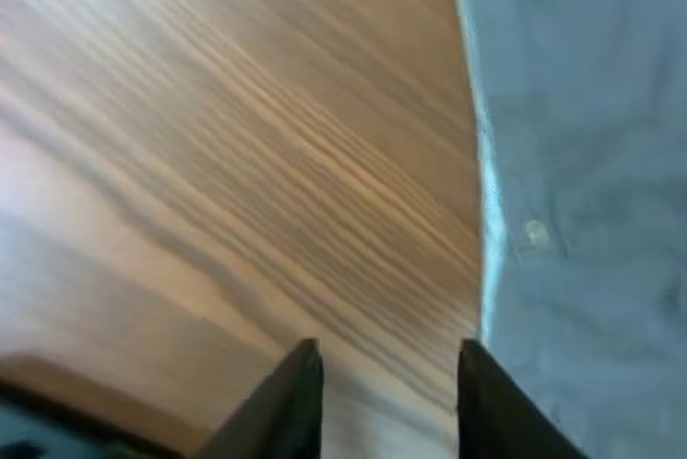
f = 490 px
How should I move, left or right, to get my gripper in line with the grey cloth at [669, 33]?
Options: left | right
right
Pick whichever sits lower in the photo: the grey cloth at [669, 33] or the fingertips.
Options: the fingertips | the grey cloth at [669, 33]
the fingertips
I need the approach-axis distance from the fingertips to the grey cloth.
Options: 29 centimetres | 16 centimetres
29 centimetres
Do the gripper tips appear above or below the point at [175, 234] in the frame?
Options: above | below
below
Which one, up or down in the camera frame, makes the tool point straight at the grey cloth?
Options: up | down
up
